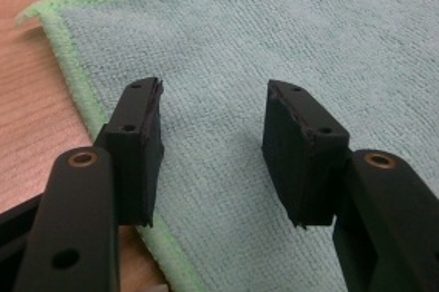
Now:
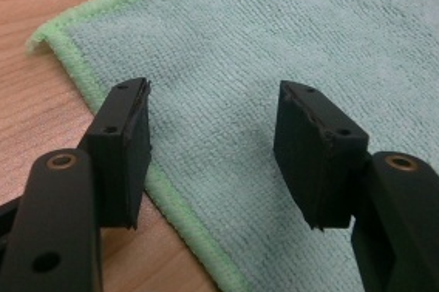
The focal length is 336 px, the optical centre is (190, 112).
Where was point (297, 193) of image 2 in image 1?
on the gripper
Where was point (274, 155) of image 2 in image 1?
moved
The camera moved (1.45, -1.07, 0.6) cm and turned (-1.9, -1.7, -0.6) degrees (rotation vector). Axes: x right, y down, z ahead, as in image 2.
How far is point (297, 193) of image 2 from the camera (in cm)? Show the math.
In image 1: it moves with the camera, so can't triangulate
Depth ≈ 8.5 cm
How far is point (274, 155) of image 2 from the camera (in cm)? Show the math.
In image 1: it moved, so can't triangulate
Depth ≈ 10.2 cm
